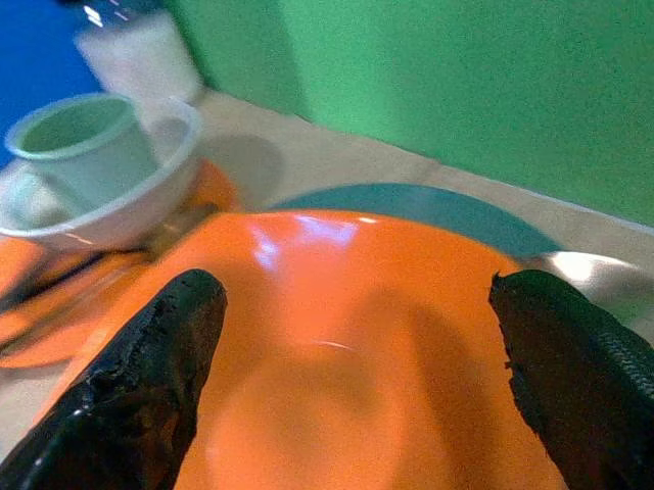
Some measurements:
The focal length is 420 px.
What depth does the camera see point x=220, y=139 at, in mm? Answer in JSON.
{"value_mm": 384}
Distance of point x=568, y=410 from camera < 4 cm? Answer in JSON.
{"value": false}
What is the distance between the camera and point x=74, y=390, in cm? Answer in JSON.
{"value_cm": 6.0}
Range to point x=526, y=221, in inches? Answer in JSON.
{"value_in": 9.3}
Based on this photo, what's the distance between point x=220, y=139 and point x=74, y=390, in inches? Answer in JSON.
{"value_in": 13.8}
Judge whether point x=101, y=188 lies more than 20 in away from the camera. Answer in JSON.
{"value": false}
